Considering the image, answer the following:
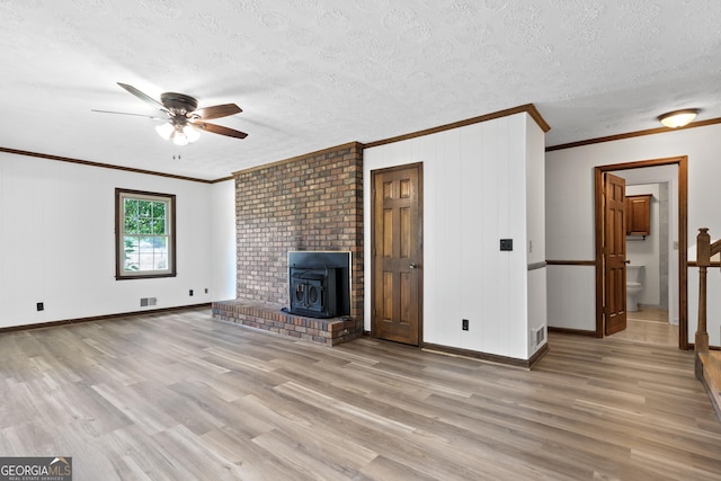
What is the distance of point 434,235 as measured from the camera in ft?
12.8

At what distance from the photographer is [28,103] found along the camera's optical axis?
318 cm

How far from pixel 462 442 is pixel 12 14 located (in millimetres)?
3395

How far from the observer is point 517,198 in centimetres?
337

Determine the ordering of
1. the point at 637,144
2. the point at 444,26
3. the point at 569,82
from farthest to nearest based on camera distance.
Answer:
the point at 637,144, the point at 569,82, the point at 444,26

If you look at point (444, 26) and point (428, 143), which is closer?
point (444, 26)

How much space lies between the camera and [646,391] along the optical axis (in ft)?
9.05

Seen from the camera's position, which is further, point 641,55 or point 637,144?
point 637,144

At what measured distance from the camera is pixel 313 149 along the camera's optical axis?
15.7 ft

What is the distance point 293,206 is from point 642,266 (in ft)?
19.9

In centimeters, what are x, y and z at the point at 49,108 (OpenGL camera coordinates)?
(-283, 120, -332)

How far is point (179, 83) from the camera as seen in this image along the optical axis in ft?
9.20

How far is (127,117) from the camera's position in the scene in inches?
141

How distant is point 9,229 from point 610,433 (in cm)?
677

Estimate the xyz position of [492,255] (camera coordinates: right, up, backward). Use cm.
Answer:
(127, -14, -351)

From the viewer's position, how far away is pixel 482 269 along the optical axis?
3.57 m

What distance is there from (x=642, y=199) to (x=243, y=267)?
6941 millimetres

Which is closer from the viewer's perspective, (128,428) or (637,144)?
(128,428)

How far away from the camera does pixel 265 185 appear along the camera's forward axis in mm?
5645

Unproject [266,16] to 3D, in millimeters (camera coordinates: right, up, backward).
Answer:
(-517, 1232, -2006)

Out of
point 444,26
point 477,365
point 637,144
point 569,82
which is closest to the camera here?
point 444,26

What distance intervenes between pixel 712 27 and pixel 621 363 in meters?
2.75

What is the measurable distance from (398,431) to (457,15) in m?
2.41
